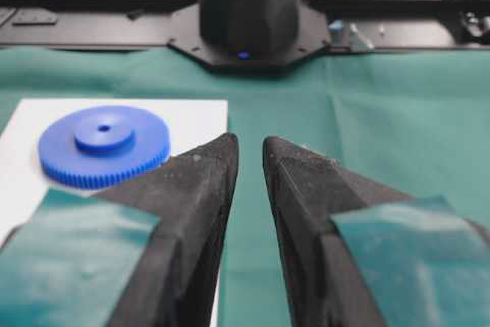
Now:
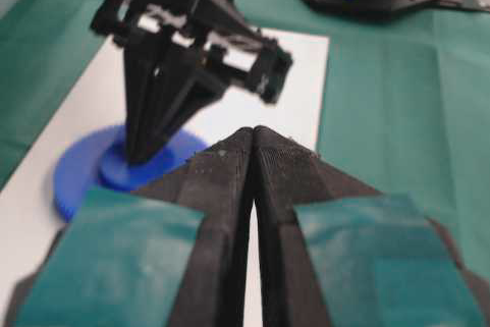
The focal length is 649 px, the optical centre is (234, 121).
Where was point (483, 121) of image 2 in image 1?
[382, 165]
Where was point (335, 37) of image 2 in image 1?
[233, 98]
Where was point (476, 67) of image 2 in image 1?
[371, 110]
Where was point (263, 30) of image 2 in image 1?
[162, 99]
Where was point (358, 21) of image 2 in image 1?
[254, 79]
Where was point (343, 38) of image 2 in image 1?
[241, 98]
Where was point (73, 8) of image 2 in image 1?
out of view
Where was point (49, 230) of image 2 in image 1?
out of view
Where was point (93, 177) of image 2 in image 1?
out of view
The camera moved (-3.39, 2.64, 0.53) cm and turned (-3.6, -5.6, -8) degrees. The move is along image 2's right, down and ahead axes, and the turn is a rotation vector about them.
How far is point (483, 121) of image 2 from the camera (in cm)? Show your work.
In image 1: (382, 165)
Lens distortion: small
Corrected for the turn = (382, 165) rotated by (3.6, 5.6, 8) degrees = (445, 150)
Parallax in x = 445 - 483 = -38 px
Pixels from centre = 445 - 234 = 211 px
Depth = (focal length * move right - pixels from centre * move ahead) / parallax = (649 * (-3.39) - 211 * 0.53) / (-38) = (-2200.11 - 111.83) / (-38) = -2311.94 / (-38) = 60.8 cm
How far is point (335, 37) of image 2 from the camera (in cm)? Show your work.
In image 1: (233, 98)
Lens distortion: small
Corrected for the turn = (233, 98) rotated by (3.6, 5.6, 8) degrees = (303, 61)
Parallax in x = 303 - 335 = -32 px
Pixels from centre = 303 - 234 = 69 px
Depth = (focal length * move right - pixels from centre * move ahead) / parallax = (649 * (-3.39) - 69 * 0.53) / (-32) = (-2200.11 - 36.57) / (-32) = -2236.68 / (-32) = 69.9 cm
